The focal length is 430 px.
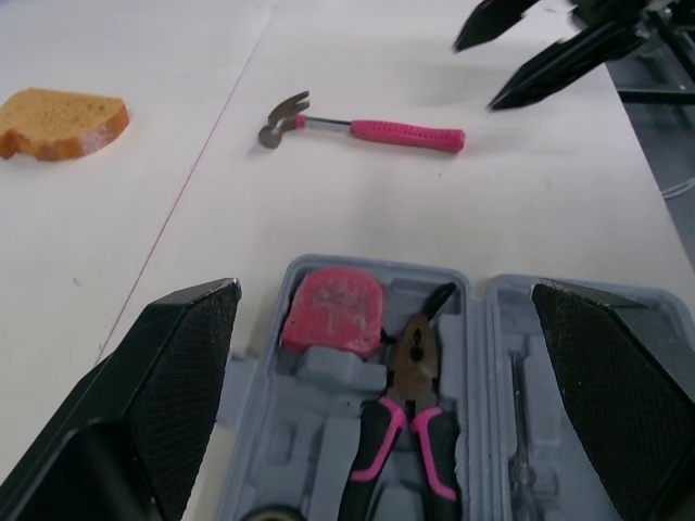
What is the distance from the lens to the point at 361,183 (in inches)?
13.96

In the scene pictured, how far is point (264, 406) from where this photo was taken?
9.16 inches

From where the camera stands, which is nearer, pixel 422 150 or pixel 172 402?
pixel 172 402

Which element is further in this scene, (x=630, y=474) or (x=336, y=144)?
(x=336, y=144)

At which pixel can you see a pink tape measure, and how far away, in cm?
[332,308], 26.2 cm

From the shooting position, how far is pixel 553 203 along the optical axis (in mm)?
332

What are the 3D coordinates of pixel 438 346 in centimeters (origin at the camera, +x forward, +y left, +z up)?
(25.2, -5.3, -5.3)

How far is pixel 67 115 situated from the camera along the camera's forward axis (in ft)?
1.305

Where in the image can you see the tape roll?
(269, 512)

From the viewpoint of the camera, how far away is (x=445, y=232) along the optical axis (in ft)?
1.040

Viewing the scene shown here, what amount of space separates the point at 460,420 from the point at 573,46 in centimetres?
27.1

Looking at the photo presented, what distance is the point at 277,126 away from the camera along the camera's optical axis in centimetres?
39.0

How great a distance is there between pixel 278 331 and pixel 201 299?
0.183m

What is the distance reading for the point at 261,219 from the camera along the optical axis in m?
0.335

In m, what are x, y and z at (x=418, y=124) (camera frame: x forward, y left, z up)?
(0.400, -0.066, 0.126)

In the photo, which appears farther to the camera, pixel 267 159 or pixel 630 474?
pixel 267 159

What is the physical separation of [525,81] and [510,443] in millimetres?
273

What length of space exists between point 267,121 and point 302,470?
306 mm

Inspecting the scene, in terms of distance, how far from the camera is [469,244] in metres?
0.308
